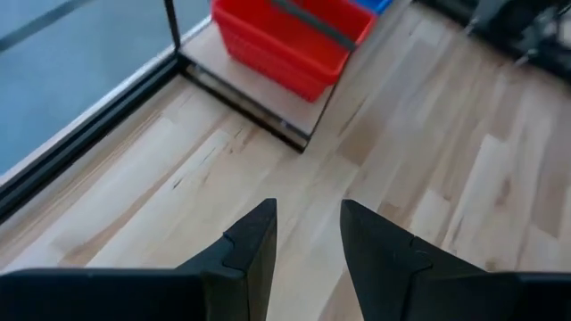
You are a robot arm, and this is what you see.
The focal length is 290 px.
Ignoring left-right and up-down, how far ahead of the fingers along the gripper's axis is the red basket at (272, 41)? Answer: 9 inches
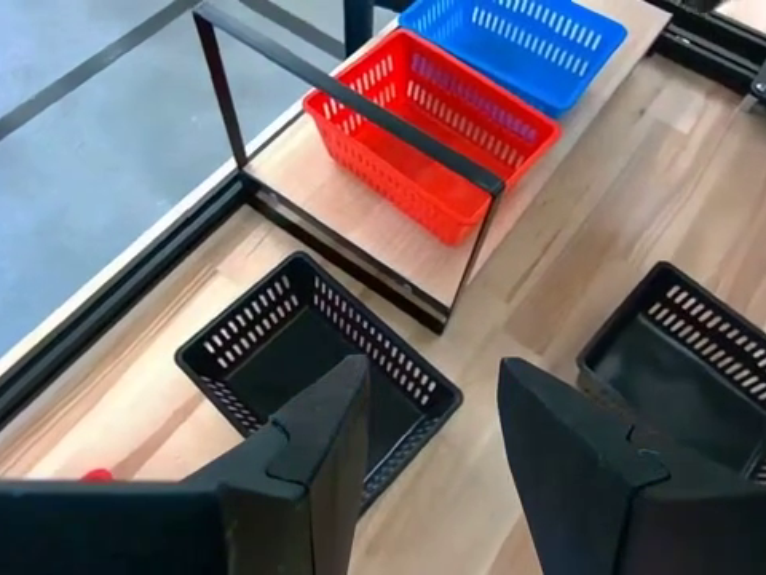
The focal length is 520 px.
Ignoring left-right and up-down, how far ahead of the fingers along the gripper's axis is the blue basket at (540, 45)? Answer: 16 inches
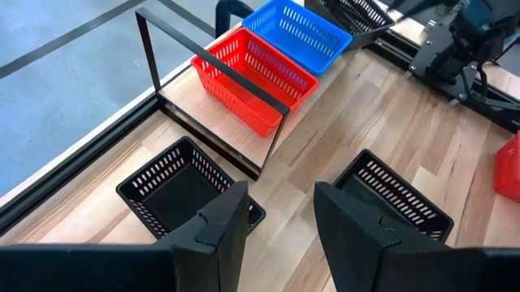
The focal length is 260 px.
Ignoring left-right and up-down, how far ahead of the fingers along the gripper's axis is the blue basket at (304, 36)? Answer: 17 inches
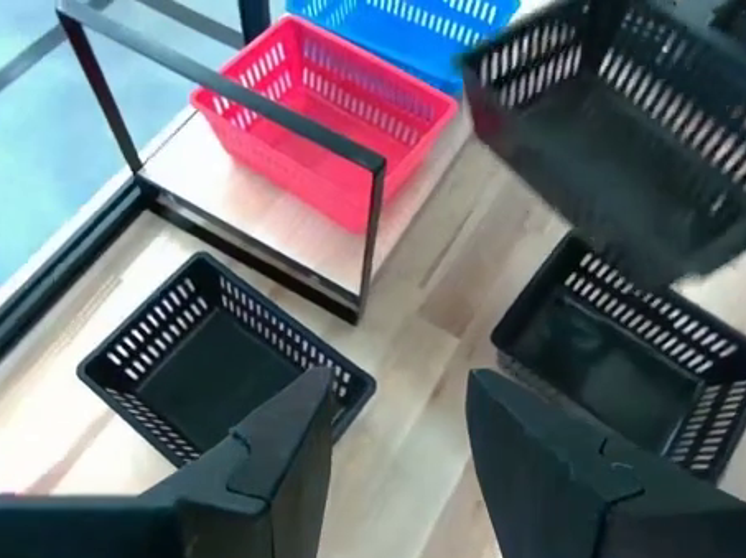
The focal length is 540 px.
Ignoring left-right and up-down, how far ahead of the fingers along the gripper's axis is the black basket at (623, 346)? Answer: 11 inches
